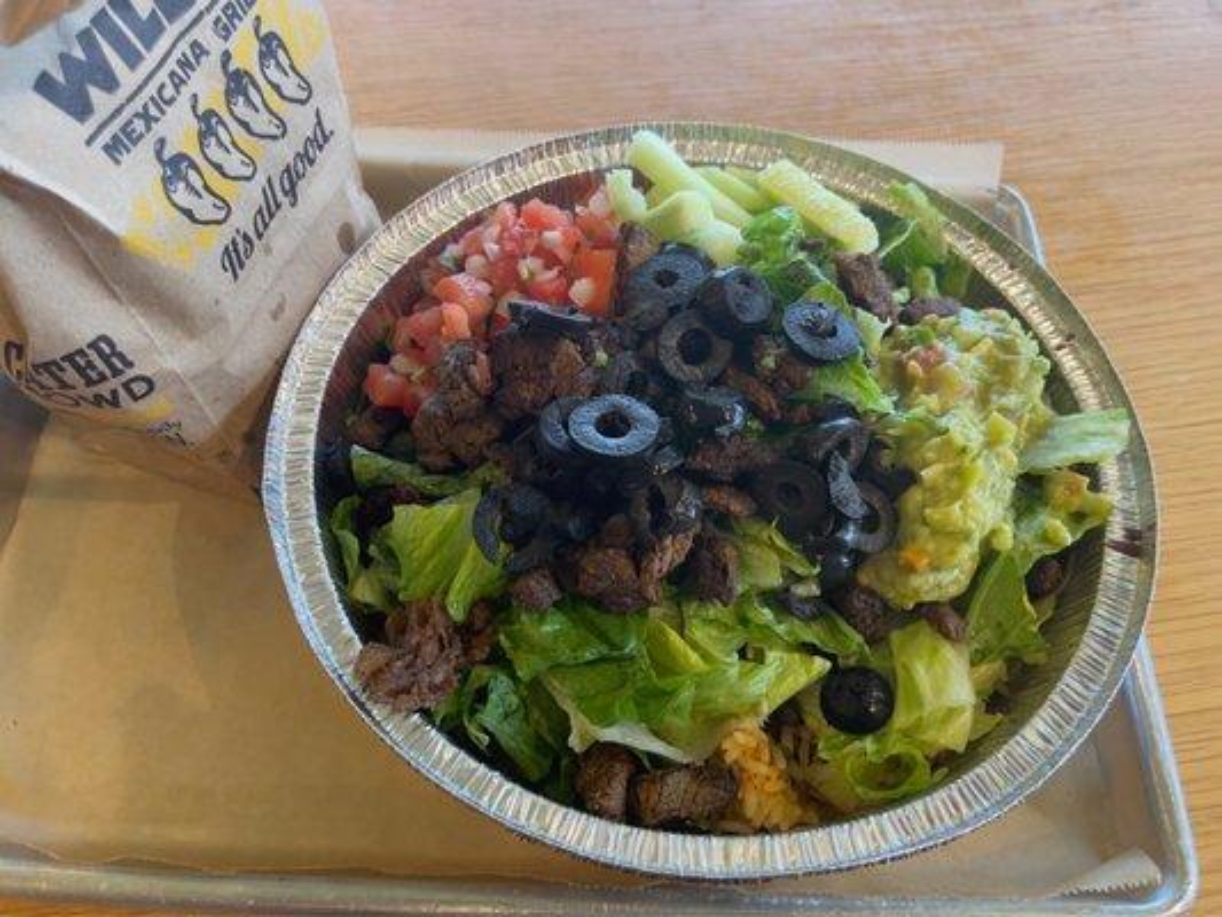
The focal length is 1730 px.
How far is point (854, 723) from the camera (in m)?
0.419
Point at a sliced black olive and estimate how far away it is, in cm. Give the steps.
Location: (613, 427)
Edges: (569, 425), (659, 427)
Size in the image = √((659 - 569)² + (427 - 425)²) = 90 px
Actual size ≈ 2.1 cm
Depth = focal length × actual size / size in the image = 1730 × 2.1 / 90 = 40.4 cm
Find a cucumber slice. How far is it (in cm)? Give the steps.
Location: (819, 207)
Edges: (766, 168), (876, 246)
Size in the image = √((876 - 766)² + (246 - 168)²) = 135 px
Actual size ≈ 3.7 cm
Depth = focal length × actual size / size in the image = 1730 × 3.7 / 135 = 47.4 cm
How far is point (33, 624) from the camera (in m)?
0.476
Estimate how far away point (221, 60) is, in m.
0.423
